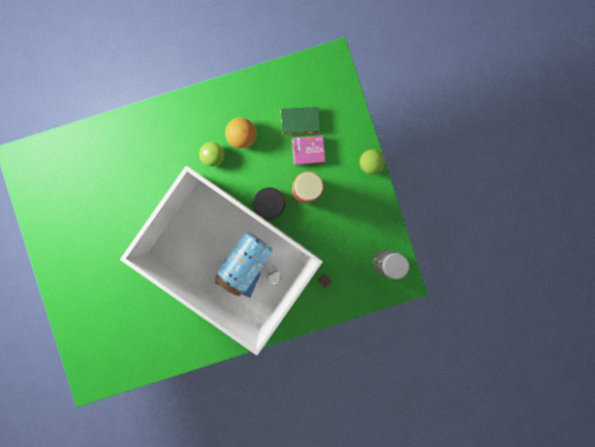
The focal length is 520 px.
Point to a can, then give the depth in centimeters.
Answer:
[268,203], 138.1 centimeters

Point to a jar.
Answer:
[307, 187]

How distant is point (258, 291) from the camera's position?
4.640 feet

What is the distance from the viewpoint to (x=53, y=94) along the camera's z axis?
206.7cm

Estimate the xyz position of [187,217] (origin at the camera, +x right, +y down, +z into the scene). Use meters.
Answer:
(-0.297, -0.015, 1.405)

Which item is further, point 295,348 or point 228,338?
point 295,348

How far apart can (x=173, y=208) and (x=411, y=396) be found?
52.31 inches

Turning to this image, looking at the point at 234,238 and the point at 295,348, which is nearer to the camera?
the point at 234,238

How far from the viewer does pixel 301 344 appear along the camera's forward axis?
2.12 metres

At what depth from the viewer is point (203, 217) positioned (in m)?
1.41

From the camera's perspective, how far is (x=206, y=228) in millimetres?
1407

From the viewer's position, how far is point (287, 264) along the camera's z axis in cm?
141.7

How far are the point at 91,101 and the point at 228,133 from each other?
3.299 ft

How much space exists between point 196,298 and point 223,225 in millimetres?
223

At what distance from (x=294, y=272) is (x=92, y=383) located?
0.62m

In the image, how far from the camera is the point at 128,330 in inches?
55.30

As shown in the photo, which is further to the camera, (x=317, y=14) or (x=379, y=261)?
(x=317, y=14)

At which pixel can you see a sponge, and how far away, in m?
(299, 120), 1.390 m

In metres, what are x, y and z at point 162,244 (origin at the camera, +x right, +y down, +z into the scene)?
(-0.364, 0.058, 1.403)

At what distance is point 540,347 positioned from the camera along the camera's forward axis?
2.15m
